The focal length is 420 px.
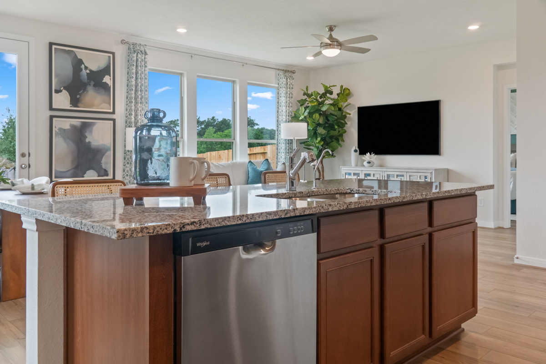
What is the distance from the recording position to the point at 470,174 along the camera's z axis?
6062 millimetres

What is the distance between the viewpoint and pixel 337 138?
285 inches

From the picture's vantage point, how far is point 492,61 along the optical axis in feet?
18.9

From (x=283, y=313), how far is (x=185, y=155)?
4954 mm

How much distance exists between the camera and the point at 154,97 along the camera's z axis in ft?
19.6

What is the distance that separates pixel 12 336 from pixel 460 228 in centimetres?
270

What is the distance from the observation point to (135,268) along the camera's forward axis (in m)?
1.18

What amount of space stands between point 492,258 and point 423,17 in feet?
8.95

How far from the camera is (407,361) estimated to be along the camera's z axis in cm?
211

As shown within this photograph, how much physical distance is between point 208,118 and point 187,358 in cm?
562

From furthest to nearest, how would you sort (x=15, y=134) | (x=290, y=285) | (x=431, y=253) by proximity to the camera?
(x=15, y=134)
(x=431, y=253)
(x=290, y=285)

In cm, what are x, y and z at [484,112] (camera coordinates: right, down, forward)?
(294, -97, 586)

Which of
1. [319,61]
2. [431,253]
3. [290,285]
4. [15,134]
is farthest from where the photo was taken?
[319,61]

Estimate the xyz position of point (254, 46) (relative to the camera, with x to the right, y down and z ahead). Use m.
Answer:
(-0.27, -1.95, 6.06)

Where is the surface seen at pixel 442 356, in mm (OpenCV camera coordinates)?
(893, 920, 2225)

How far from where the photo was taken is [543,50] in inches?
152

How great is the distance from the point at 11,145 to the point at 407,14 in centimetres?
466

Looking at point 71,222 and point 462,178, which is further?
point 462,178

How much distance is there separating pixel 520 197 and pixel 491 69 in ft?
8.07

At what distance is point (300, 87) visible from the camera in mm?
7719

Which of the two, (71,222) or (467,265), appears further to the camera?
(467,265)

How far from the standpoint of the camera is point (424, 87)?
6.48 metres
